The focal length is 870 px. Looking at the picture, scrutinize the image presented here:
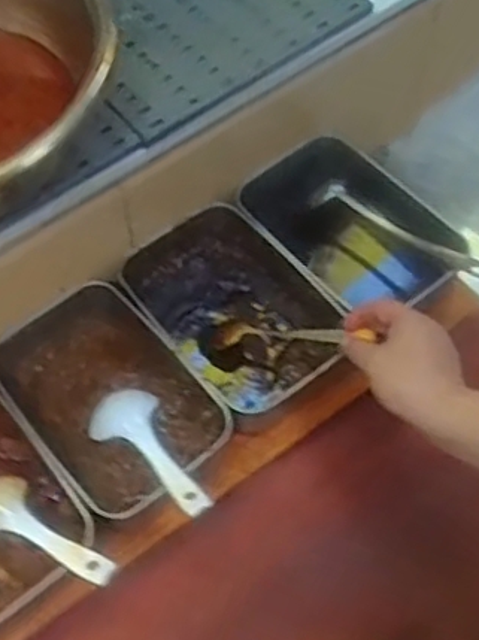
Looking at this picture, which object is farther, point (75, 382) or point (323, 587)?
point (75, 382)

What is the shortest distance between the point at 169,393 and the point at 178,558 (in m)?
0.164

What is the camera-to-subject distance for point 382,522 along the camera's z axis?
783mm

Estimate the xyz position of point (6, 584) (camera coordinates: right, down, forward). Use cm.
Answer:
(-19.9, 22.5, 74.1)

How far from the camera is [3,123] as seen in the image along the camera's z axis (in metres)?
0.745

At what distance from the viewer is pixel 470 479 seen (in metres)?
0.787

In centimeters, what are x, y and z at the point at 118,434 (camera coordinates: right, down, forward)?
(-11.1, 10.4, 79.0)

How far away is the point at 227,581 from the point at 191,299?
0.935 ft

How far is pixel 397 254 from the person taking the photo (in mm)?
976

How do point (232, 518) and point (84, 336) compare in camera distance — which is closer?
point (232, 518)

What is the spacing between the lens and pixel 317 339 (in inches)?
33.39

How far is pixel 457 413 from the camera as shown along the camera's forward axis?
677mm

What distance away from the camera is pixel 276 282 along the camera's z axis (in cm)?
94.3

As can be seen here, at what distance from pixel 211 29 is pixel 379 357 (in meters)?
0.362

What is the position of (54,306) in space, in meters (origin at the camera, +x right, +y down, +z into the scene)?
(-0.187, -0.014, 0.862)

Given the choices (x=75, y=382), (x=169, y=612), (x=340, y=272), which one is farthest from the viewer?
(x=340, y=272)

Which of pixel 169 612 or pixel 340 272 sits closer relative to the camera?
pixel 169 612

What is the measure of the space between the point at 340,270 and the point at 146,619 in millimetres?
440

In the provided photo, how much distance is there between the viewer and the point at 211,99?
79.7 cm

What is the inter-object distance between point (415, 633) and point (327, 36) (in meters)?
0.564

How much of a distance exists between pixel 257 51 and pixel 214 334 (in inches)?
11.22

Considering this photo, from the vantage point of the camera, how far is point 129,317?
875mm

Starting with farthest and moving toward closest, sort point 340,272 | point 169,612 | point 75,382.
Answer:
point 340,272 → point 75,382 → point 169,612
